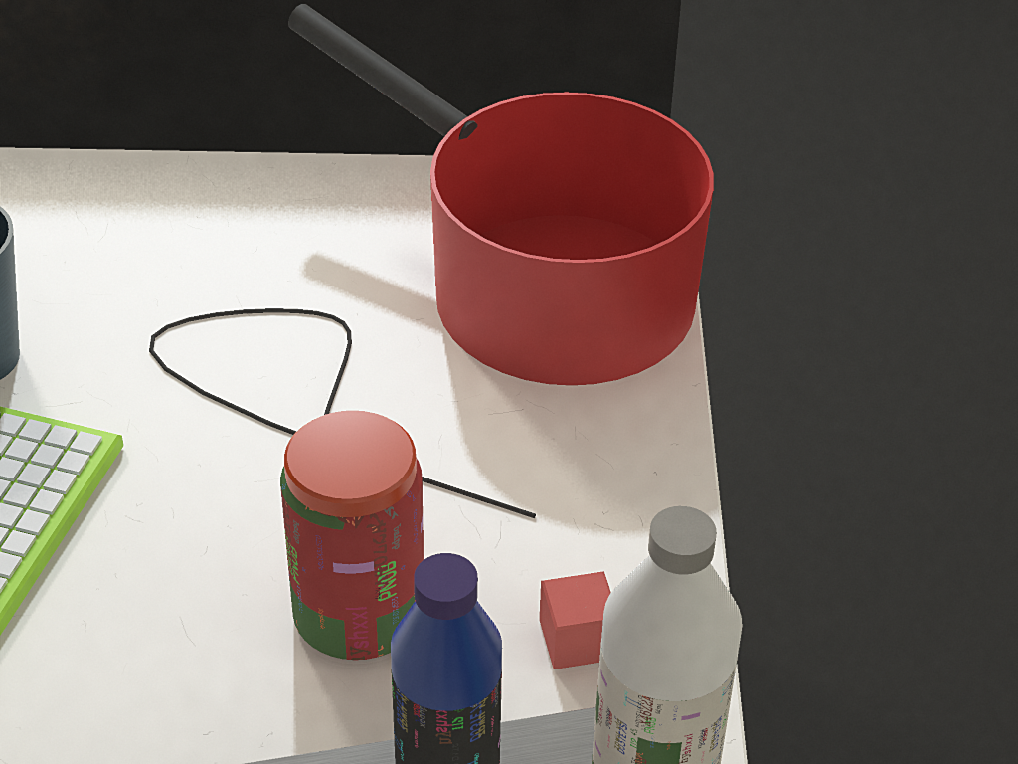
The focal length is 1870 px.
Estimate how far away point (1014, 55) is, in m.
3.154
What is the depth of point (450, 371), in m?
1.339
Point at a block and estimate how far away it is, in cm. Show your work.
Pixel: (574, 618)
Edges: (570, 576), (583, 663)
Size in pixels = sqrt((583 - 570)**2 + (663 - 576)**2) = 88 px
Physical size ~ 5.4 cm
Depth = focal length * physical size / size in pixels = 1870 * 5.4 / 88 = 114.8 cm
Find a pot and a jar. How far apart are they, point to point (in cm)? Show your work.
Pot: pixel (554, 208), depth ~ 146.2 cm
Jar: pixel (352, 530), depth ~ 106.0 cm
Difference in the image plane ~ 25.2 cm
Depth difference = 146.2 - 106.0 = 40.2 cm
Distance = sqrt(difference in the image plane**2 + depth difference**2) = sqrt(25.2**2 + 40.2**2) = 47.4 cm
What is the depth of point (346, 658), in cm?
113.9
